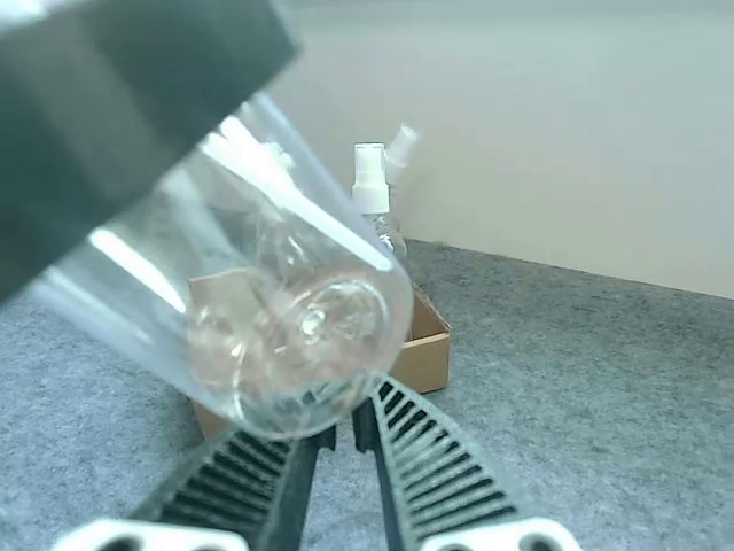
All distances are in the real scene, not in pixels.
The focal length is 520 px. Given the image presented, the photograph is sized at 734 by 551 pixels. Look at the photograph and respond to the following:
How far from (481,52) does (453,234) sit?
0.168 metres

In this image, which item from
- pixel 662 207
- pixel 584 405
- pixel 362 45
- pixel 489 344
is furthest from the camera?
pixel 362 45

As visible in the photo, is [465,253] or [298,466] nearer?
[298,466]

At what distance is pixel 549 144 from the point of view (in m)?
0.429

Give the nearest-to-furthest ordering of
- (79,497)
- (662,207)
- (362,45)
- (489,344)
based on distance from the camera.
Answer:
(79,497) < (489,344) < (662,207) < (362,45)

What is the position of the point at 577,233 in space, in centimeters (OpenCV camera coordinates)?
(17.1, -3.7, 44.8)

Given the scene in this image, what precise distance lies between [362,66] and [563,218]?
0.768 feet

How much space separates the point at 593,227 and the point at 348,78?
0.269m

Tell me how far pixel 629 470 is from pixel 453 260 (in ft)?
0.867

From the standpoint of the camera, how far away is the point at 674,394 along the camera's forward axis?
0.315 meters

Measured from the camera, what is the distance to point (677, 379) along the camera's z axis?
327 millimetres

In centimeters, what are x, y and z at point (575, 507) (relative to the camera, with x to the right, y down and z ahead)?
(9.3, 11.1, 24.9)

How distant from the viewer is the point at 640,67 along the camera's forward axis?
1.225ft

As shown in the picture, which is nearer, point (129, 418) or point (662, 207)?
point (129, 418)

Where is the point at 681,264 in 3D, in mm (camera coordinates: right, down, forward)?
(241, -9, 414)

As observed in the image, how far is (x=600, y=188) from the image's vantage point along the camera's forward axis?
1.388 ft

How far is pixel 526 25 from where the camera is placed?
401 millimetres

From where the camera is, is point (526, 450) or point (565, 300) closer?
point (526, 450)

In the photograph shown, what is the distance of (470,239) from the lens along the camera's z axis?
506 millimetres

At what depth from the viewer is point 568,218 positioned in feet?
1.467

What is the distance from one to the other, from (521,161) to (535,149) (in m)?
0.015

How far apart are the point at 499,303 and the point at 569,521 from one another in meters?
0.200

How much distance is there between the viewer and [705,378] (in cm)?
32.5
